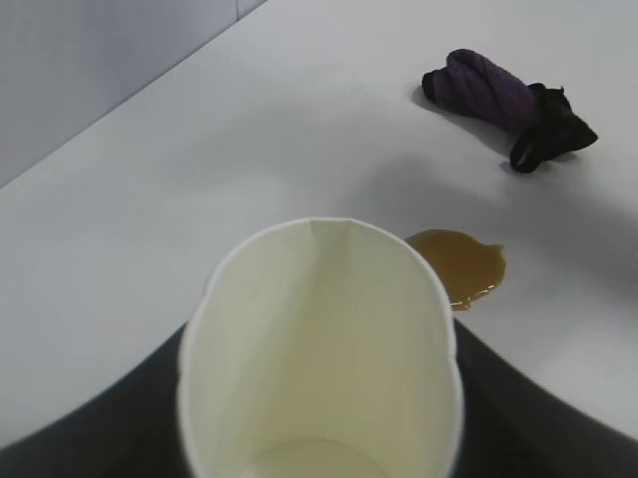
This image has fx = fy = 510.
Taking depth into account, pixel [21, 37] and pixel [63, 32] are 1.0 inches apart.
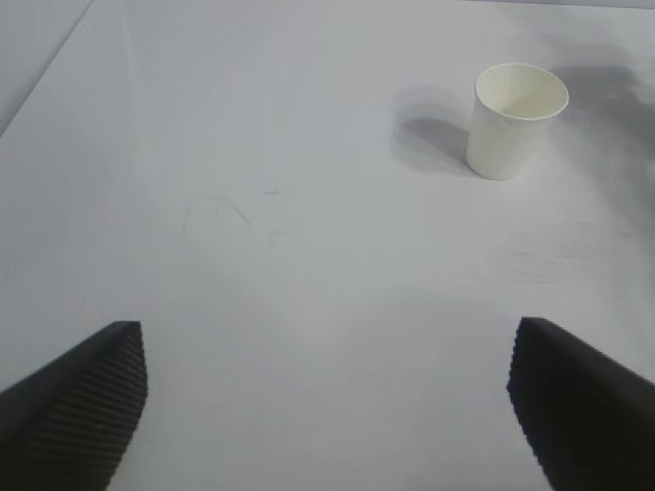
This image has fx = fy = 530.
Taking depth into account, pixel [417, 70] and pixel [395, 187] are 7.2 inches apart.
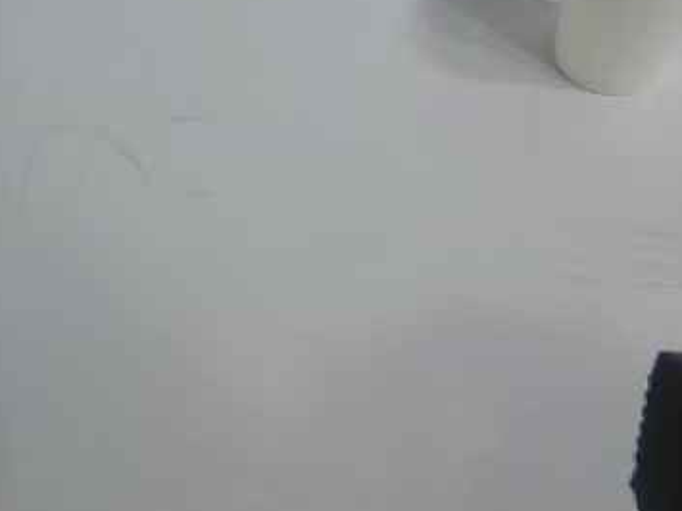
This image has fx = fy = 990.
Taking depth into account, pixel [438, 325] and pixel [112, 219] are 6.0 inches apart.
